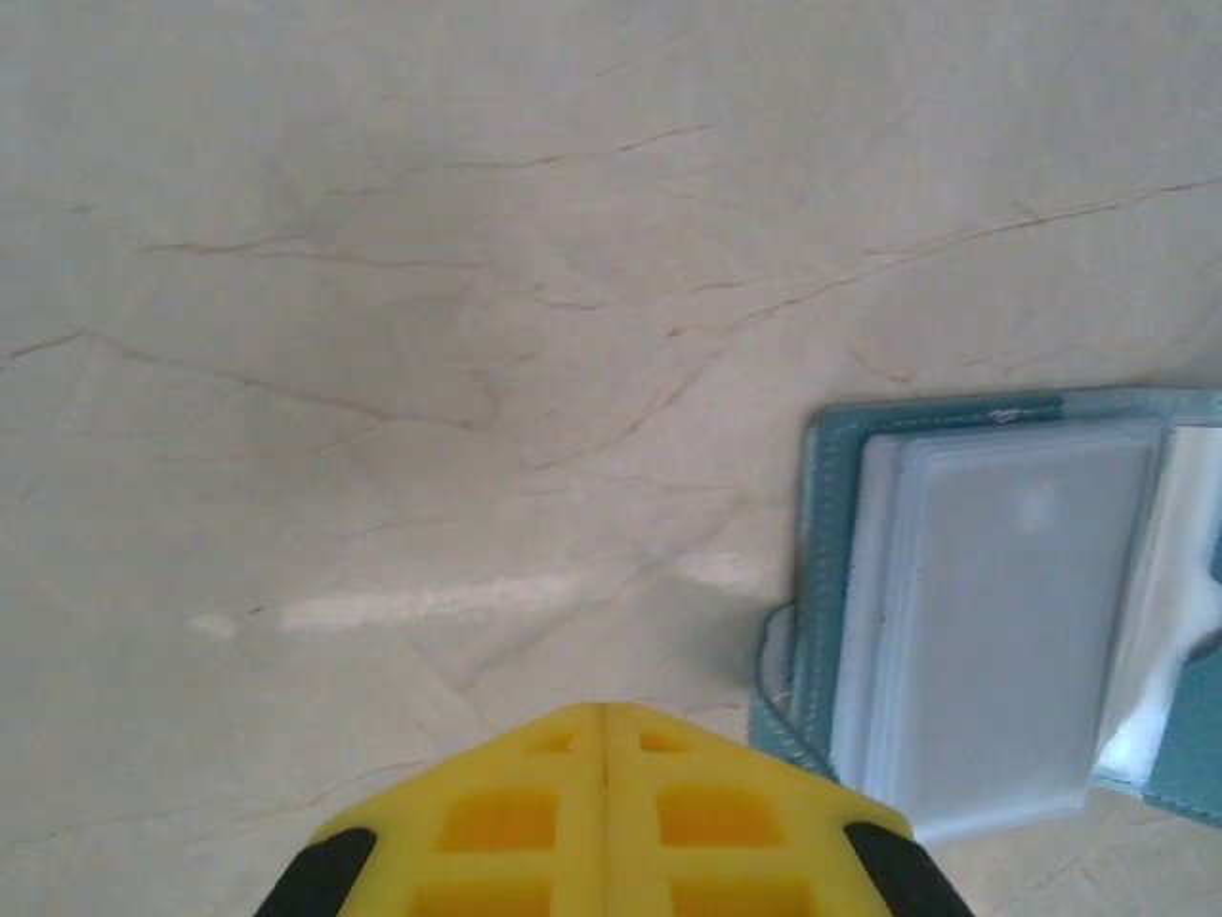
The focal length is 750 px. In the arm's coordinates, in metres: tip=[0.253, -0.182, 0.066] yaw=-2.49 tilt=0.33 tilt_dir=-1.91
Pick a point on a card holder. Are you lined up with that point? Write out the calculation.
Card holder: pixel (974, 711)
Going straight down, the gripper lands at: (528, 581)
Offset right in the image ≈ 0.095 m
Offset up in the image ≈ -0.040 m
Image right, in the arm's axes = (cos(yaw), sin(yaw)) = (cos(-2.49), sin(-2.49)) = (-0.795, -0.606)
Image up, in the arm's axes = (-sin(yaw), cos(yaw)) = (0.606, -0.795)
Move = offset right × image right + offset up × image up = 0.095 × (-0.795, -0.606) + (-0.040) × (0.606, -0.795) = (-0.100, -0.026) m
New position = tip + move = (0.253, -0.182) + (-0.100, -0.026) = (0.153, -0.208) m
Length of the move = √((-0.100)² + (-0.026)²) = 0.103 m
Lined up (within 0.02 m)? 0.103 ≥ 0.02, so no
